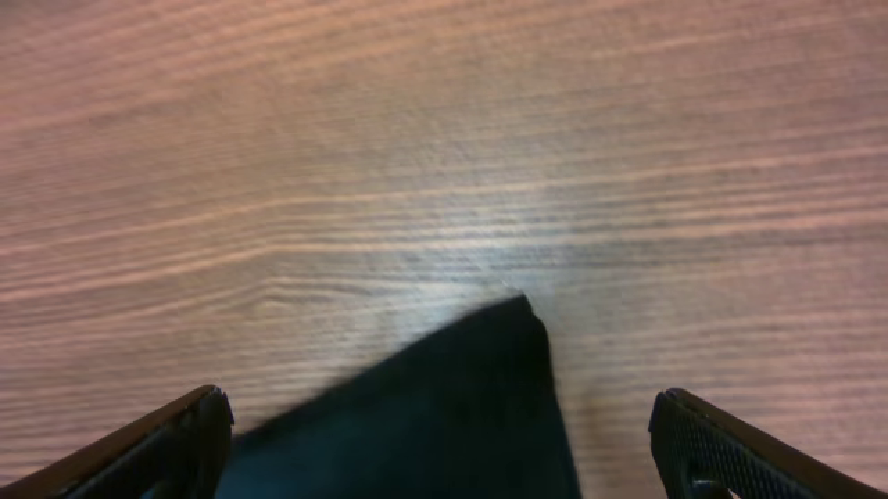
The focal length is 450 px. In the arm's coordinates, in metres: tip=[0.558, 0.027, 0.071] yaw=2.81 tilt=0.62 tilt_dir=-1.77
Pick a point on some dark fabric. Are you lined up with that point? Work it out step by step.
Dark fabric: at (439, 427)
Spot straight below the gripper: (458, 378)
Error right in the image ≈ -0.007 m
Error up in the image ≈ -0.018 m
Image right, in the arm's axes = (cos(yaw), sin(yaw)) = (cos(2.81), sin(2.81)) = (-0.946, 0.326)
Image up, in the arm's axes = (-sin(yaw), cos(yaw)) = (-0.326, -0.946)
Move = error right * image right + error up * image up = -0.007 * (-0.946, 0.326) + (-0.018) * (-0.326, -0.946) = (0.012, 0.015) m
Target = tip + move = (0.558, 0.027) + (0.012, 0.015) = (0.570, 0.042) m
Distance to move = sqrt(0.012^2 + 0.015^2) = 0.019 m
Lined up (within 0.02 m)? 0.019 < 0.02, so yes
